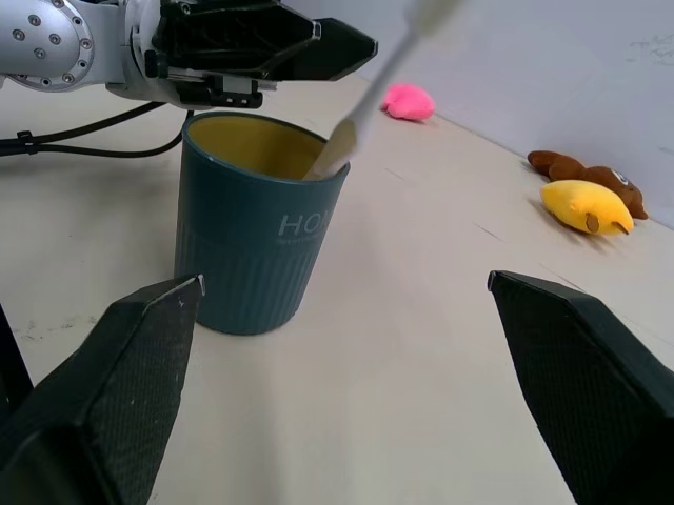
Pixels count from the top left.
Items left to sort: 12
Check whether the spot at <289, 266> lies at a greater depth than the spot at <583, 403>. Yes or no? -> yes
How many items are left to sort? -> There are 12 items left to sort.
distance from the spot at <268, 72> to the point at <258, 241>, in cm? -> about 8.8 cm
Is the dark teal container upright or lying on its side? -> Upright
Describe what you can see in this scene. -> A dark teal container with a yellowish inside is on a pale surface, with a light-coloured stick-like object at its rim. Another robot arm with a black gripper reaches in above it, and dark gripper fingers show at the lower left and right. Farther back, near a pale wall, there are pink, yellow and brown items that look like soft toys.
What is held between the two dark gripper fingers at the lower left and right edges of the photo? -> Nothing
